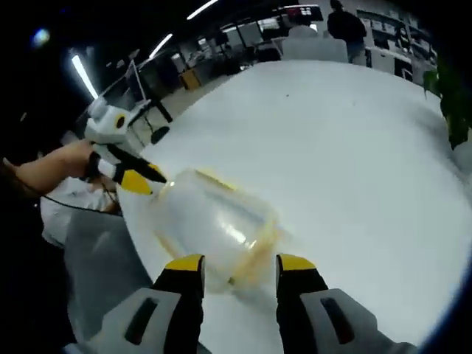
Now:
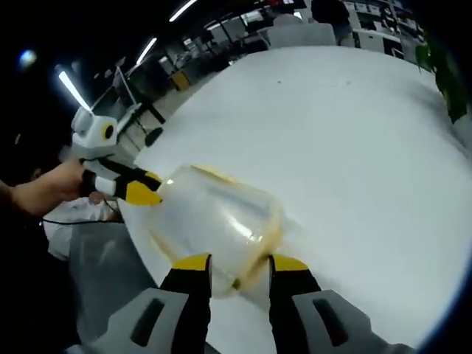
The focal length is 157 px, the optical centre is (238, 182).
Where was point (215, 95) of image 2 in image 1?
[224, 100]
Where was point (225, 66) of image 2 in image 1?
[236, 70]
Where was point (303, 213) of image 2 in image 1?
[297, 224]
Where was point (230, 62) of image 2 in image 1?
[241, 67]
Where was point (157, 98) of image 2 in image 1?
[165, 94]
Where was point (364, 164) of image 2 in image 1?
[360, 183]
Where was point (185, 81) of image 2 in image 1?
[195, 81]
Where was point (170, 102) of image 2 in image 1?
[178, 100]
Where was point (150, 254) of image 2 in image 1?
[146, 248]
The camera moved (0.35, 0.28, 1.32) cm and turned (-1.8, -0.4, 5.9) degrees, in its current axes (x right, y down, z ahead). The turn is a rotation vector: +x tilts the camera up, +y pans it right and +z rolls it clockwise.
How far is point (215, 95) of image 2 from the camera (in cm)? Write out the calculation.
In image 1: (224, 100)
Lens distortion: too large to triangulate
Depth by eye ~ 54.7 cm
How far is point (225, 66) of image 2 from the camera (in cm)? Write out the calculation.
In image 1: (236, 70)
Lens distortion: too large to triangulate
Depth by eye ~ 396.5 cm
